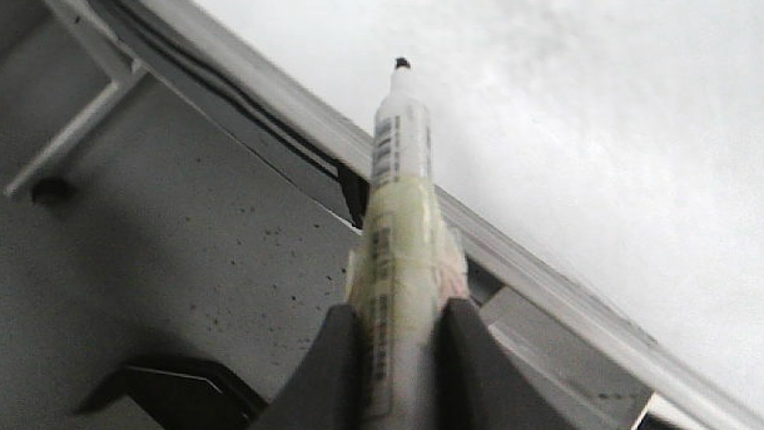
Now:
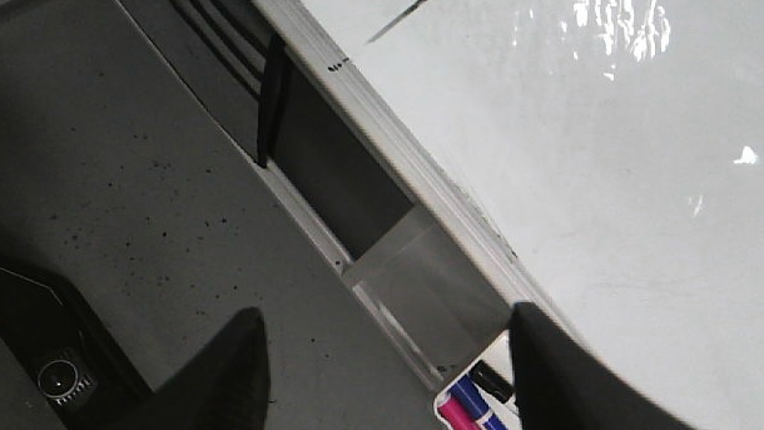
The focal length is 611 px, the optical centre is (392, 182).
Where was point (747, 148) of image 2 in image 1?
out of view
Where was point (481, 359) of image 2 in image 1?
[647, 413]
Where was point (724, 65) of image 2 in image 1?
out of view
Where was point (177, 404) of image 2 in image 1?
on the gripper
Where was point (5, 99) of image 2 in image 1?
[124, 210]
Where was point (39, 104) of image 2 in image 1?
[153, 206]
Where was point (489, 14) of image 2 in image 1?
[546, 88]
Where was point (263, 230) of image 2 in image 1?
hidden
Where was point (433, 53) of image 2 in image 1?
[496, 141]
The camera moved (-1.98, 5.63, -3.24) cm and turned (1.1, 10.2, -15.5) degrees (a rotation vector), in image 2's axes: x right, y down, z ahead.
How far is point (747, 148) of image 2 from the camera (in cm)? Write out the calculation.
In image 1: out of view, so can't triangulate
Depth ~ 24.9 cm
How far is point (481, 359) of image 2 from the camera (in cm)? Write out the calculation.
In image 1: (647, 413)
Lens distortion: small
Corrected for the turn = (647, 413) rotated by (-1.1, -10.2, 15.5) degrees = (462, 459)
Shift in y = 459 - 359 = 100 px
Pixels from centre = 459 - 182 = 277 px
Depth = (focal length * move down - pixels from centre * move ahead) / shift = (611 * 5.63 - 277 * (-3.24)) / 100 = (3439.93 - (-897.48)) / 100 = 4337.41 / 100 = 43.4 cm
